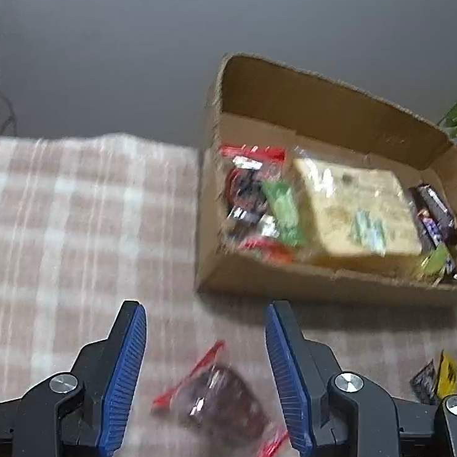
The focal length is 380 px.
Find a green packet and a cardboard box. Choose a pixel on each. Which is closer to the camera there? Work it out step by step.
Green packet: pixel (279, 194), depth ≈ 24.8 cm
Cardboard box: pixel (266, 103), depth ≈ 30.9 cm
Comparison: 24.8 < 30.9
Answer: green packet
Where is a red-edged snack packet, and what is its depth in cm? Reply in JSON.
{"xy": [214, 400], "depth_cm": 18.9}
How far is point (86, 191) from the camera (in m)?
0.25
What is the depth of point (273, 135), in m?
0.32
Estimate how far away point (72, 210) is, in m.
0.24
